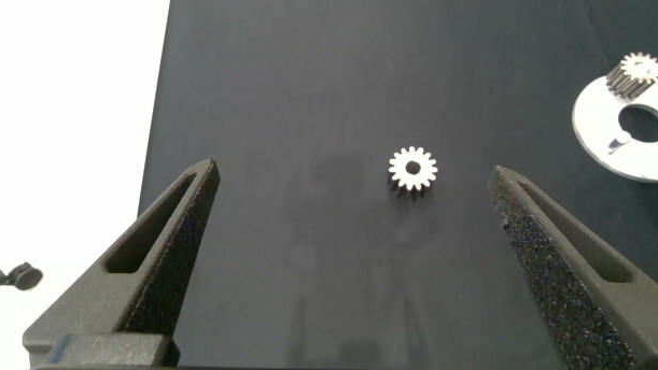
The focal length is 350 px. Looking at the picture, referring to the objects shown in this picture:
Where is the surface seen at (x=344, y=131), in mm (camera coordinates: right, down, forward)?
(18, -66, 430)

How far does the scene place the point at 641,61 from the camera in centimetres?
40.3

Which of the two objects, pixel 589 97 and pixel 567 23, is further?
pixel 567 23

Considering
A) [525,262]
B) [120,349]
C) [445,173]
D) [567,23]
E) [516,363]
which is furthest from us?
[567,23]

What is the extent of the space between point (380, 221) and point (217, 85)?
28.4cm

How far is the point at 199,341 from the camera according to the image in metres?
0.352

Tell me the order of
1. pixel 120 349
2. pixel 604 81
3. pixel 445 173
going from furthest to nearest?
pixel 604 81
pixel 445 173
pixel 120 349

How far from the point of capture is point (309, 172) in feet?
1.356

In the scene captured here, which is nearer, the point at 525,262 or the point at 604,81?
the point at 525,262

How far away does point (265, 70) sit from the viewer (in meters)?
0.474

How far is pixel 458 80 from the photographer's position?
17.59 inches

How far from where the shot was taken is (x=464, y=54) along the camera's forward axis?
46.2cm

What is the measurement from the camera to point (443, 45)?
1.538 feet

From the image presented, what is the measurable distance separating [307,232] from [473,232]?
17.8 cm

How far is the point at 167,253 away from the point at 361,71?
1.388ft

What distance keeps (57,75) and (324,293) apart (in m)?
0.496

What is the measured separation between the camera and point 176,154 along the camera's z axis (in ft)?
1.423

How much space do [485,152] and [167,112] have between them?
40.3cm

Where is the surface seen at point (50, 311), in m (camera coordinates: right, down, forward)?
(-0.055, 0.025, 0.068)

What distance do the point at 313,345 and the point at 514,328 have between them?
19.4cm

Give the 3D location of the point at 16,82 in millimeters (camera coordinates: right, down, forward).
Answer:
(-458, -151, 503)

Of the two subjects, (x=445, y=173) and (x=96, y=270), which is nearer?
(x=96, y=270)

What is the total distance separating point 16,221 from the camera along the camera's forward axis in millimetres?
420
